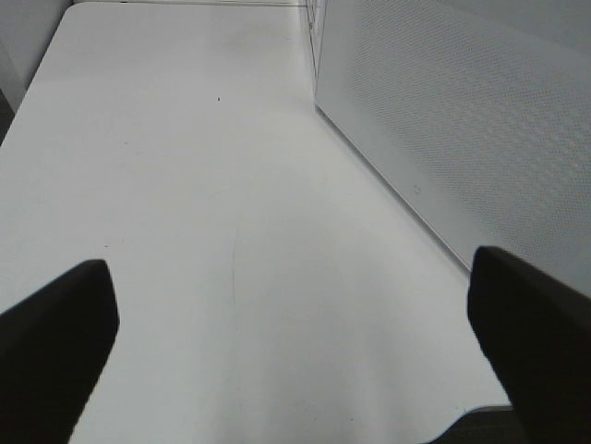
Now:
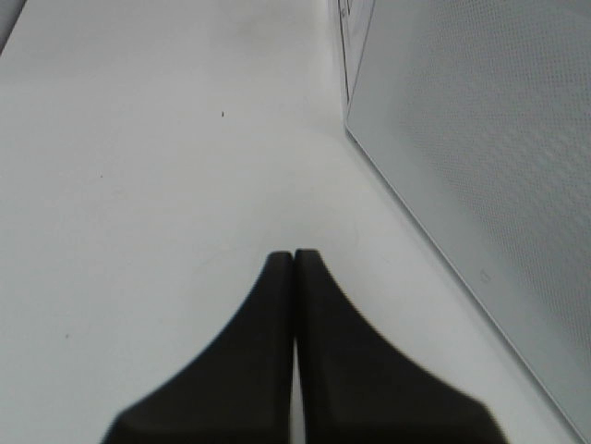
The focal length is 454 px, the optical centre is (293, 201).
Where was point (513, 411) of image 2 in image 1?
[441, 285]
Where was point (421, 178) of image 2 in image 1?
[369, 128]
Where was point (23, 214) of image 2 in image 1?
[69, 169]
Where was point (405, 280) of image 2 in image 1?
[362, 206]
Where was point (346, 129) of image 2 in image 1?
[316, 106]
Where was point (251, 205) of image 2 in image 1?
[244, 160]
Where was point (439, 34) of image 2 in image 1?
[367, 16]
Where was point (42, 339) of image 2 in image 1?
[90, 248]
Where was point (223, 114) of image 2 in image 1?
[218, 99]
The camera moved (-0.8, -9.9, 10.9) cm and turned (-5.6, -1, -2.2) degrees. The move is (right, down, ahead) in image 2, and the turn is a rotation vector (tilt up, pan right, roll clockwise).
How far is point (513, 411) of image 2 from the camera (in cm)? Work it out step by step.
Match in image 1: (441, 285)
Lens distortion: small
Corrected for the turn = (441, 285) rotated by (5.6, 1, 2.2) degrees = (445, 246)
Parallax in y = 246 - 411 = -165 px
Pixels from centre = 246 - 201 = 45 px
Depth = (focal length × move down - pixels from centre × move ahead) / parallax = (454 × (-9.9) - 45 × 10.9) / (-165) = (-4494.6 - 490.5) / (-165) = -4985.1 / (-165) = 30.2 cm
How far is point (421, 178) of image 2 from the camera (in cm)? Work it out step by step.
Match in image 1: (369, 128)
Lens distortion: small
Corrected for the turn = (369, 128) rotated by (5.6, 1, 2.2) degrees = (383, 85)
Parallax in y = 85 - 178 = -93 px
Pixels from centre = 85 - 201 = -116 px
Depth = (focal length × move down - pixels from centre × move ahead) / parallax = (454 × (-9.9) - (-116) × 10.9) / (-93) = (-4494.6 - (-1264.4)) / (-93) = -3230.2 / (-93) = 34.7 cm
